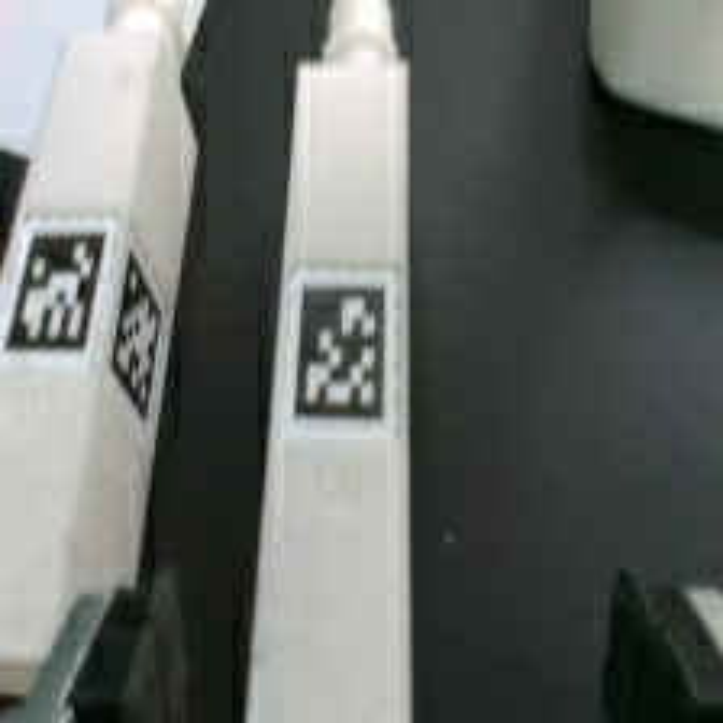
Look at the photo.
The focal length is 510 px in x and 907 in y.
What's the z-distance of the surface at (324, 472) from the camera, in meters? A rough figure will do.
0.11m.
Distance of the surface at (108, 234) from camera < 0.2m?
Yes.
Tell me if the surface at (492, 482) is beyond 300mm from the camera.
No.
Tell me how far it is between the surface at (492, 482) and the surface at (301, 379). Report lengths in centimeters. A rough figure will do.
5cm.
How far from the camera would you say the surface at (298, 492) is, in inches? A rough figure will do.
4in.
